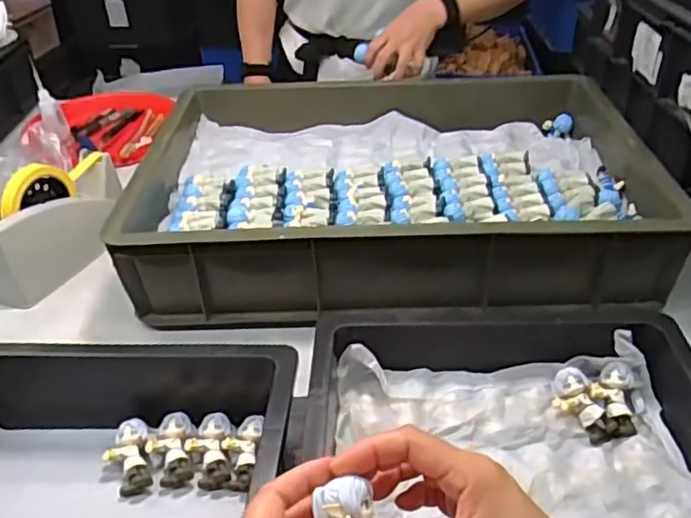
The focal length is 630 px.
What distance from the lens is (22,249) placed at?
0.676m

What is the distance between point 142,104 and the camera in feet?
3.675

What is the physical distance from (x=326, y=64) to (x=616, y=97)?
1.532 feet

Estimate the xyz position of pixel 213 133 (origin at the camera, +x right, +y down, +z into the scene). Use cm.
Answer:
(-18.2, -17.4, 89.0)

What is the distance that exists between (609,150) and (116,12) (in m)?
1.825

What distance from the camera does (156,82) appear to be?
161.0 cm

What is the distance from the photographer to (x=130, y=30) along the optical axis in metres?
2.120

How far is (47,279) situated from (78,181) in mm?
129

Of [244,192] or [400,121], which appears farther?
[400,121]

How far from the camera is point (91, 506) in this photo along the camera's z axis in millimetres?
492

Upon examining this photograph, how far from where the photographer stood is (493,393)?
1.764 ft

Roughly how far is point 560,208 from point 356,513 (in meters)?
0.475

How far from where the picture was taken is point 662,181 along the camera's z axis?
64.0 cm

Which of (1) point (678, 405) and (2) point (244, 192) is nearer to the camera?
(1) point (678, 405)

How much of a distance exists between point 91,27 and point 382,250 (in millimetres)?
1856

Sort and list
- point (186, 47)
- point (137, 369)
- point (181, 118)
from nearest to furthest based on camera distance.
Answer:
point (137, 369), point (181, 118), point (186, 47)

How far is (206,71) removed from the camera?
1.595m

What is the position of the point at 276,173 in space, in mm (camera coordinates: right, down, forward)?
(-82, -102, 762)

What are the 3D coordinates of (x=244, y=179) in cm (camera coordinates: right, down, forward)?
(-11.9, -9.4, 75.9)

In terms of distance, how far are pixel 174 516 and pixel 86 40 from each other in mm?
2026

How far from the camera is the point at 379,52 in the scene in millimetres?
907

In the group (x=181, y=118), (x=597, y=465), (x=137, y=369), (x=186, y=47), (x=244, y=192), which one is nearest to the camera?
(x=597, y=465)

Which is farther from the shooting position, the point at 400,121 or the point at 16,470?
the point at 400,121
